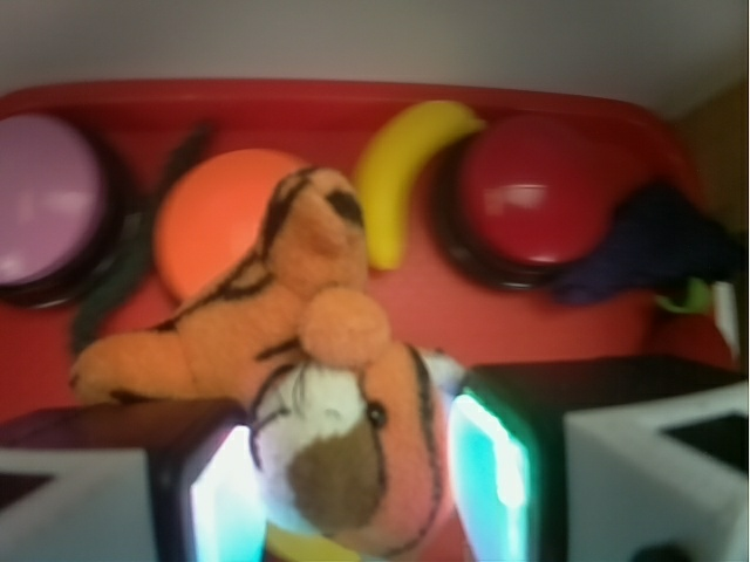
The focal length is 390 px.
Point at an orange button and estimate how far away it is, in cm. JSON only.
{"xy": [209, 219], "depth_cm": 14.2}
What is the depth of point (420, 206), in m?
0.188
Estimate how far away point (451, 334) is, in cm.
18.3
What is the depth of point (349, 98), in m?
0.179
